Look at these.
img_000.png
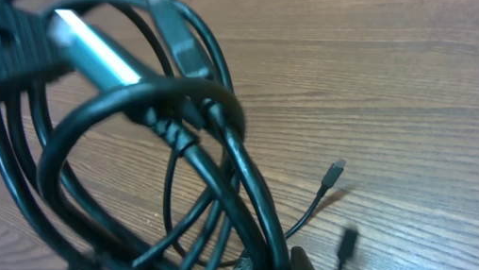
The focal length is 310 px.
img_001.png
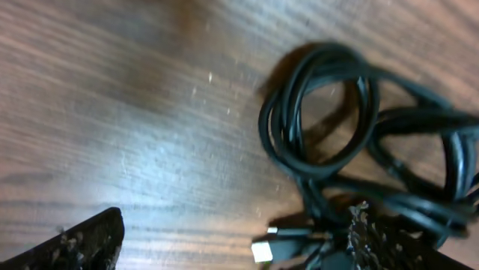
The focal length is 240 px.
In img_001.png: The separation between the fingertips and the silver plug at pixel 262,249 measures 92 mm.
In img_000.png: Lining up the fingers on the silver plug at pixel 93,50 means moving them 63 mm left and 59 mm up.
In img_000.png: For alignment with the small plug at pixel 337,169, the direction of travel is right.
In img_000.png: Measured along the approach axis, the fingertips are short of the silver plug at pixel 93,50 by 31 mm.
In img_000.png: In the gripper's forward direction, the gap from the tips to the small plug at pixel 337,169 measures 207 mm.
